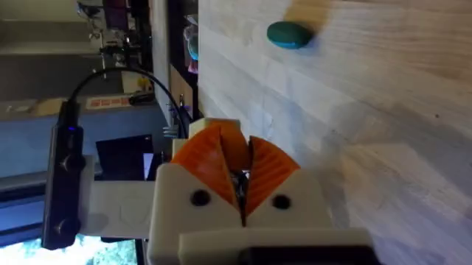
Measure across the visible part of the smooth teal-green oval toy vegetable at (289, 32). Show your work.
Physical size ≈ 3.1 cm
Opposite edges: (285, 48), (293, 23)
Size in the image = √((293 - 285)² + (48 - 23)²) = 26 px
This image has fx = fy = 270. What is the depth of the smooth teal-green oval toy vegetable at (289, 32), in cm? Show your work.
Distance from the camera = focal length · physical size / size in the image = 270 · 3.1 / 26 = 32.2 cm
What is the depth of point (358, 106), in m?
0.281
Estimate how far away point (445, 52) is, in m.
0.200
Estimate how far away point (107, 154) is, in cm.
189.1
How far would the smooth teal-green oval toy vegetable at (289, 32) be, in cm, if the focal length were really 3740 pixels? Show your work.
Distance from the camera = focal length · physical size / size in the image = 3740 · 3.1 / 26 = 445.9 cm
